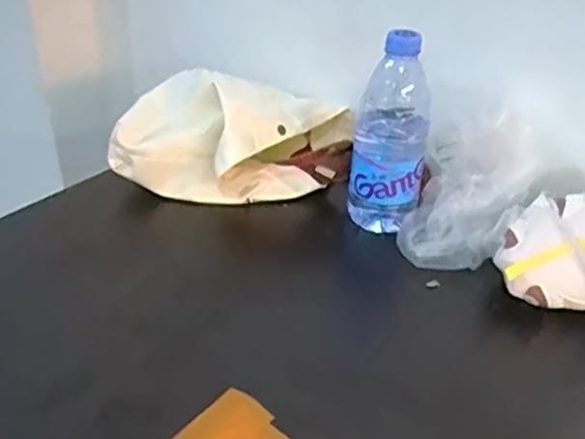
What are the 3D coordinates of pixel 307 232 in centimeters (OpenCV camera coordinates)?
(1.5, 1.4, 69.5)

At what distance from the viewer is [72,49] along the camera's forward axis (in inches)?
42.01

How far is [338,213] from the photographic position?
710 millimetres

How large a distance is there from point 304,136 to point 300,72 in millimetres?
301

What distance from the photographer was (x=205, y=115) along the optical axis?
2.281 ft

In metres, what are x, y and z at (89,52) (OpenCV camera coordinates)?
(-0.347, -0.285, 1.097)

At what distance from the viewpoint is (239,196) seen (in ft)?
2.311

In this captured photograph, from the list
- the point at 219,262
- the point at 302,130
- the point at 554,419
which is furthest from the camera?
the point at 302,130

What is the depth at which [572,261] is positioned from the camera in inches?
21.53

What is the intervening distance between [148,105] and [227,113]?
107mm

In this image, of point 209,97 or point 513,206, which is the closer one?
point 513,206

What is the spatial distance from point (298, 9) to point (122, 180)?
44.1 centimetres

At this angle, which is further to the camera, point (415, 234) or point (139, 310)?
point (415, 234)

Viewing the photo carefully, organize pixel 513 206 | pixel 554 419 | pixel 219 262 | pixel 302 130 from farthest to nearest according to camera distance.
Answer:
pixel 302 130 > pixel 219 262 > pixel 513 206 > pixel 554 419

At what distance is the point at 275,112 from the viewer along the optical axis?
723 millimetres

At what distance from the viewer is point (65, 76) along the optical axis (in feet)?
3.523

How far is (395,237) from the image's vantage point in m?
0.657

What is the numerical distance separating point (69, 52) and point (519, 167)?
2.501 feet

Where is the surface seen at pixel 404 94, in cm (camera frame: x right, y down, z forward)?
(10.3, -11.6, 60.9)

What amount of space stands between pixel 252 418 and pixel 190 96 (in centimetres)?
38.9

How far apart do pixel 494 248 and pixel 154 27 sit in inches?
25.32

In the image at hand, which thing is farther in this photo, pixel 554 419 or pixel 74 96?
pixel 74 96

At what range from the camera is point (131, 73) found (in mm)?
996
